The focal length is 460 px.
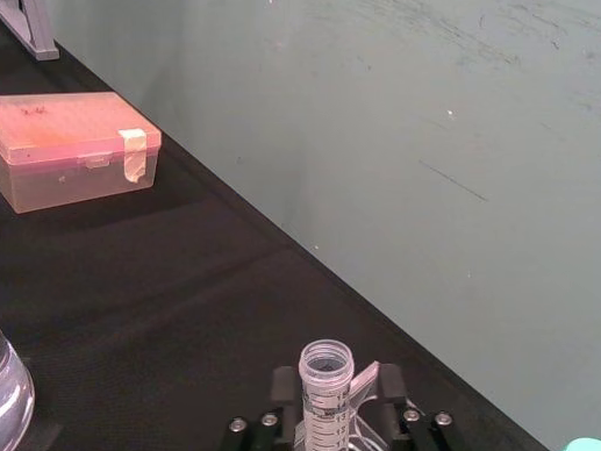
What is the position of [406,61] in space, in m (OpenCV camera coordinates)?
(0.153, -0.238, 0.653)

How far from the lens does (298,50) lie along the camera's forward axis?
0.77 metres

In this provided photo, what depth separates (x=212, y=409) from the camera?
261mm

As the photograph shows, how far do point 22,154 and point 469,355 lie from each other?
0.67m

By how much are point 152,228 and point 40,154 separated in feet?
0.31

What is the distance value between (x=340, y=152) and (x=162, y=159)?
0.39m

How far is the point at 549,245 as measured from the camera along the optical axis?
591 mm

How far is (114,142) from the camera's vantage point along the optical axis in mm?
359

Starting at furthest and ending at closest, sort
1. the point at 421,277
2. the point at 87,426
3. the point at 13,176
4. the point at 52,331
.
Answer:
the point at 421,277
the point at 13,176
the point at 52,331
the point at 87,426

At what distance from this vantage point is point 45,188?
0.34 metres

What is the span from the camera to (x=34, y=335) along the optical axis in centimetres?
26.9

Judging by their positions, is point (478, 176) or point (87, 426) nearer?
point (87, 426)

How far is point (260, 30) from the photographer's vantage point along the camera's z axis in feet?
2.67

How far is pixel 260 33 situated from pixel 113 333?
674mm

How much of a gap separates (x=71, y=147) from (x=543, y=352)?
0.64 m

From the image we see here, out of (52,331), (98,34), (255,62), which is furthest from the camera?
(98,34)

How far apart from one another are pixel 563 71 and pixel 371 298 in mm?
472

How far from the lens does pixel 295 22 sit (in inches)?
29.96

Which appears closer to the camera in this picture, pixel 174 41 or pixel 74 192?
pixel 74 192

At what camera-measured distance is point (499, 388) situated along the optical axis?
2.315 ft

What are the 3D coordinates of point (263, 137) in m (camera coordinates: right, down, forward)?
(-0.071, -0.170, 0.890)

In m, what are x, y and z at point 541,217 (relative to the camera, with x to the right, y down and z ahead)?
(0.316, -0.010, 0.587)
